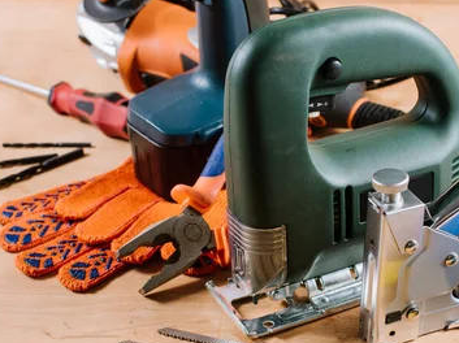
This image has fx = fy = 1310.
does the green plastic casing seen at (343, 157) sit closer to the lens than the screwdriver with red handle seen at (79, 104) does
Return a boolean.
true
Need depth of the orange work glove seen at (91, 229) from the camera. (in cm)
98.1
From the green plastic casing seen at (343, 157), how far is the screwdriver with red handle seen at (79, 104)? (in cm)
36.7
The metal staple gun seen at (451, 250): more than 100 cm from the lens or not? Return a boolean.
false
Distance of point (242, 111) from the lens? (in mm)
821
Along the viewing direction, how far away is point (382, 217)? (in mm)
793
